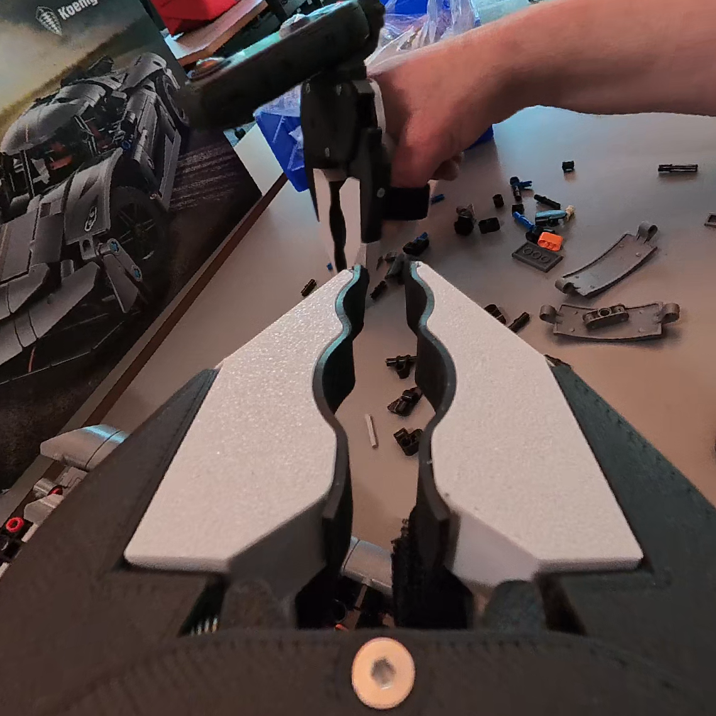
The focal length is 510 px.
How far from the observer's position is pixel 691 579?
61 mm

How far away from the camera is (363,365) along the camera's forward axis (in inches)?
13.67

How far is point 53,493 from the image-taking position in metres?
0.23

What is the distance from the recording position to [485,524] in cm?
6.8

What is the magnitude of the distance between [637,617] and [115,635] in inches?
2.29

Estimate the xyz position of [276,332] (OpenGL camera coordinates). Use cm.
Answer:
(-1.6, 0.6, -10.6)

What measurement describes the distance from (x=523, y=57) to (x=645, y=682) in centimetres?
32.3

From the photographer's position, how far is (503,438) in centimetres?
8.0

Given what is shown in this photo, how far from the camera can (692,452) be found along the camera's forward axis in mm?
222

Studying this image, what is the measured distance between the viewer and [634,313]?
27.4 cm

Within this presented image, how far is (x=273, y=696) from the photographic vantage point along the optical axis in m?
0.05

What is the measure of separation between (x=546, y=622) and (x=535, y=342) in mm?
253

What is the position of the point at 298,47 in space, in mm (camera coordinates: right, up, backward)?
(-31, 169, -264)

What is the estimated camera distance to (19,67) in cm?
38.8

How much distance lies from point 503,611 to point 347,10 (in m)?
0.31

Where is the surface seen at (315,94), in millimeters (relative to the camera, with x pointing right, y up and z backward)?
(-25, 167, -308)
